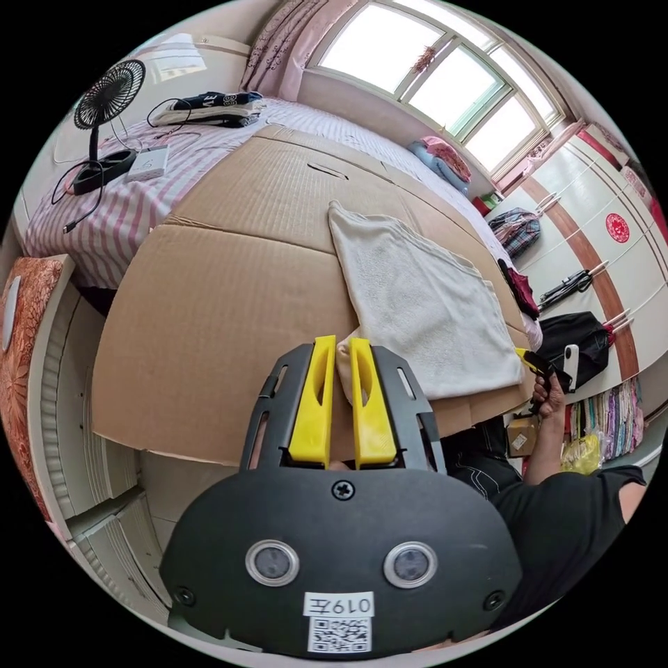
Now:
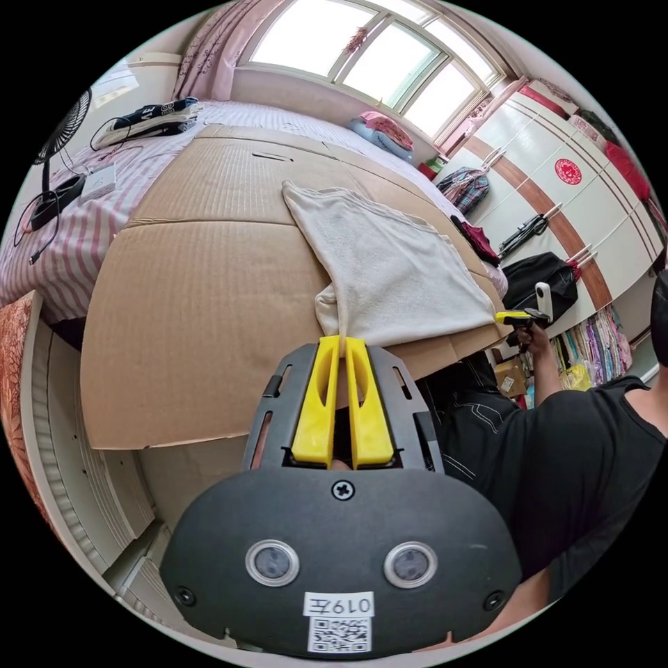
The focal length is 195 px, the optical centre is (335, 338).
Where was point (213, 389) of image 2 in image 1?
[217, 417]
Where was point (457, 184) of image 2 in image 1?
[509, 225]
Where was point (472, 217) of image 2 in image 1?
[518, 262]
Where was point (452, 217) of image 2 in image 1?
[499, 261]
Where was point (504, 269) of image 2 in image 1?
[542, 322]
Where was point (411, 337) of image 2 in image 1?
[428, 399]
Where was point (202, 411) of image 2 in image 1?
[203, 435]
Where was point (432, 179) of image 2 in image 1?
[485, 215]
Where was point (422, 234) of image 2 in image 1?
[464, 278]
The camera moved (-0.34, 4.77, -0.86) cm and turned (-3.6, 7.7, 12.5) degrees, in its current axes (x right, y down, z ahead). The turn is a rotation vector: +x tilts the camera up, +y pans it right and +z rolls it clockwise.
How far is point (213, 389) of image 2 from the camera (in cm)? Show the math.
Match in image 1: (217, 417)
Lens distortion: too large to triangulate
Depth ≈ 16.9 cm
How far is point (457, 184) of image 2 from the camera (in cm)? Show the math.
Match in image 1: (509, 225)
Lens distortion: too large to triangulate
Depth ≈ 184.4 cm
